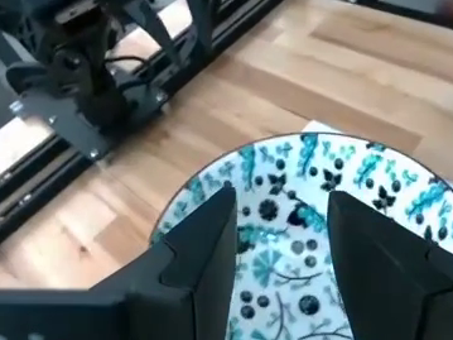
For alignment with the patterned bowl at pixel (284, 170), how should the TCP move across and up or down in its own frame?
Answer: Shift 0.004 metres to the right and 0.022 metres down.
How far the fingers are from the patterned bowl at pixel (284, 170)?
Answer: Around 0.079 metres, I'd say.
